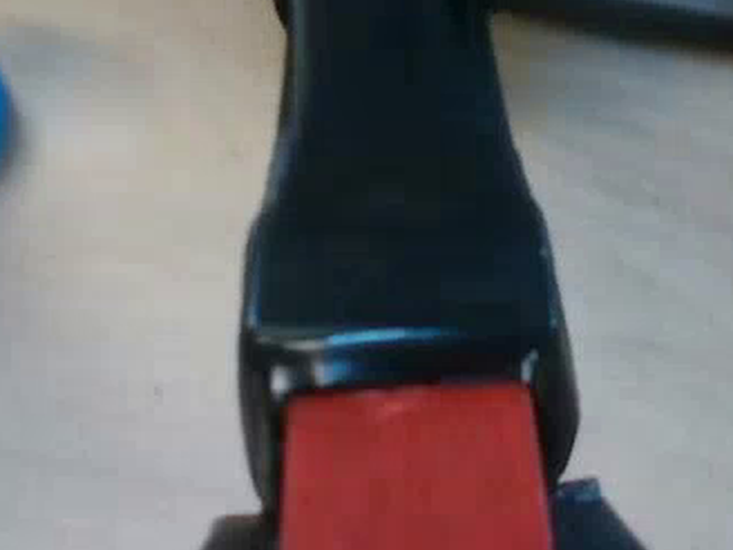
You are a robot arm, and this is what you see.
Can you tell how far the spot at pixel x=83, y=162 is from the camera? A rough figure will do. Around 0.32 m.
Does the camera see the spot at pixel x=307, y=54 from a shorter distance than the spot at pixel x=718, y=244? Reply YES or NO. YES.
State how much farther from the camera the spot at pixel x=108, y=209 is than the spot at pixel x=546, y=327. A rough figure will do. Around 0.21 m.
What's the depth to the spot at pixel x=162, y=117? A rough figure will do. Around 0.32 m.
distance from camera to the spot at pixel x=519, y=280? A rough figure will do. Around 0.11 m.
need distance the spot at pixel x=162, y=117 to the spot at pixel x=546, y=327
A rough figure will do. Around 0.23 m.
